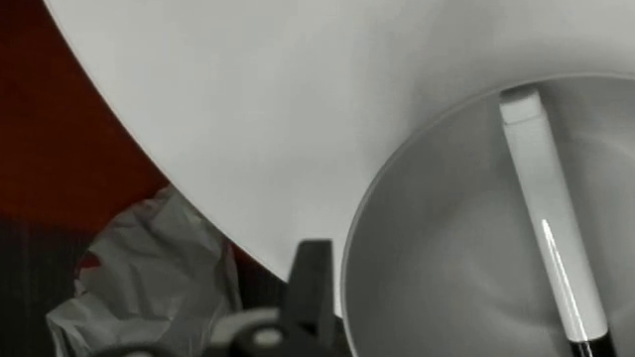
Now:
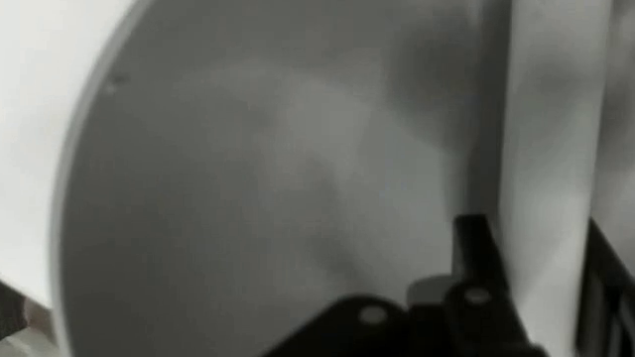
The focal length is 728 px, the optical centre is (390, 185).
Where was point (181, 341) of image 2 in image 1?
[381, 283]
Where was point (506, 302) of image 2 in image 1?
on the gripper
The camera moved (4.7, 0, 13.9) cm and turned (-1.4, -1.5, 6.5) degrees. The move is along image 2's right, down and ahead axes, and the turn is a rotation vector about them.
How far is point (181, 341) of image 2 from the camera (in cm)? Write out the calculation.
Same point in image 1: (381, 283)
Lens distortion: small
Without the rotation = (381, 283) rotated by (1.4, 1.5, -6.5) degrees = (410, 264)
Parallax in x = 410 - 181 = 229 px
Pixels from centre = 410 - 390 = 20 px
Depth = (focal length * move right - pixels from centre * move ahead) / parallax = (728 * 4.7 - 20 * 13.9) / 229 = (3421.6 - 278) / 229 = 3143.6 / 229 = 13.7 cm
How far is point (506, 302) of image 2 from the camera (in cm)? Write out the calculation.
Same point in image 1: it moves with the camera, so can't triangulate
Depth ~ 12.6 cm
